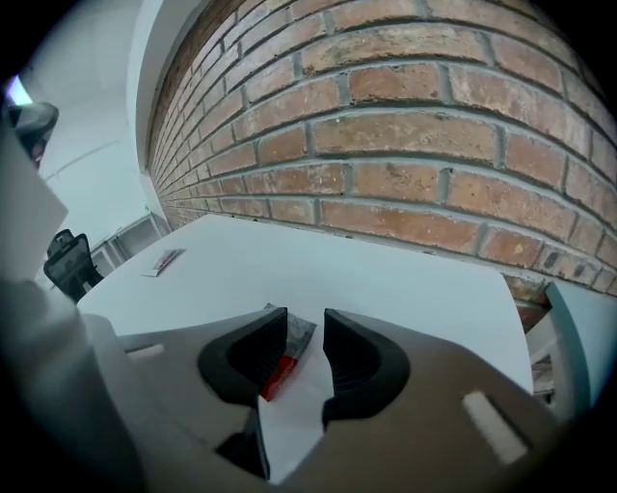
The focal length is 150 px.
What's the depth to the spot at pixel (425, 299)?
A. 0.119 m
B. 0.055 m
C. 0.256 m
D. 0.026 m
A. 0.119 m
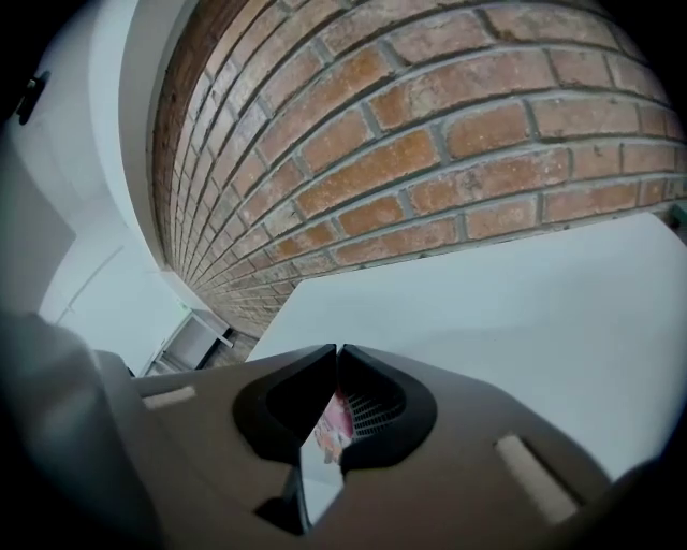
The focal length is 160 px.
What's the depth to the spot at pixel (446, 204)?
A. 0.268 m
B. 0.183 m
B. 0.183 m
